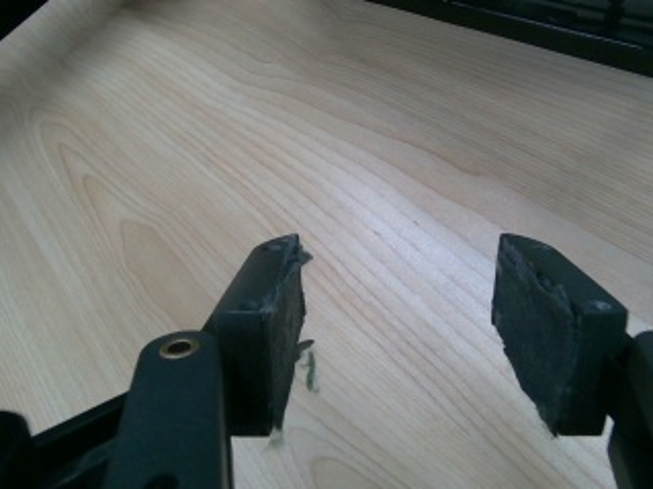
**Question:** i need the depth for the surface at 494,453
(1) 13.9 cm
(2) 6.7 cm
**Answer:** (1) 13.9 cm

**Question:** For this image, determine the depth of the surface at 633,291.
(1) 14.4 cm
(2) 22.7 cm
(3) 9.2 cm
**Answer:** (1) 14.4 cm

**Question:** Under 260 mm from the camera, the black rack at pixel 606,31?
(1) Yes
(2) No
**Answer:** (1) Yes

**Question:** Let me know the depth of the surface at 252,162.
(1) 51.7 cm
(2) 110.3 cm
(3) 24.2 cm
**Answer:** (3) 24.2 cm

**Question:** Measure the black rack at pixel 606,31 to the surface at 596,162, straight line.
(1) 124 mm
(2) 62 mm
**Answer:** (2) 62 mm

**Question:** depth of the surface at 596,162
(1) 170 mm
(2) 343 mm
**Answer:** (1) 170 mm

